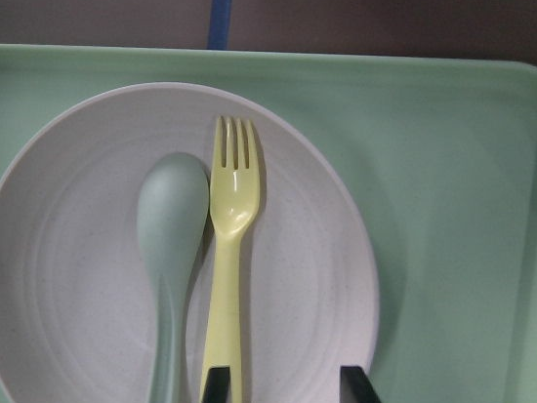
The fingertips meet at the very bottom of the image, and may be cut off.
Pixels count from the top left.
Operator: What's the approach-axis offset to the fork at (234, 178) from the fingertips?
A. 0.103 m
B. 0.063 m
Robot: B. 0.063 m
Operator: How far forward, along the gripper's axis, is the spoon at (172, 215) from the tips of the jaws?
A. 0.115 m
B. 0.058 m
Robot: B. 0.058 m
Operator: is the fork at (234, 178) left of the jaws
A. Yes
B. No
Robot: A. Yes
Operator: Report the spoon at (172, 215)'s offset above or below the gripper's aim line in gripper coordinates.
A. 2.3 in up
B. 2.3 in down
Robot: A. 2.3 in up
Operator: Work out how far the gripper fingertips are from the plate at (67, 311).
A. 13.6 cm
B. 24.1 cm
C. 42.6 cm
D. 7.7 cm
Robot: A. 13.6 cm
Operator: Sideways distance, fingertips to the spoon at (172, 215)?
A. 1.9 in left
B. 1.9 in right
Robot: A. 1.9 in left
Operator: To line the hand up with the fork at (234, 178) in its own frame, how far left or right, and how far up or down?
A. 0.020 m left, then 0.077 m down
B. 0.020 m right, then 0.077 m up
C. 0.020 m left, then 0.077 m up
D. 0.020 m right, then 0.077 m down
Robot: C. 0.020 m left, then 0.077 m up
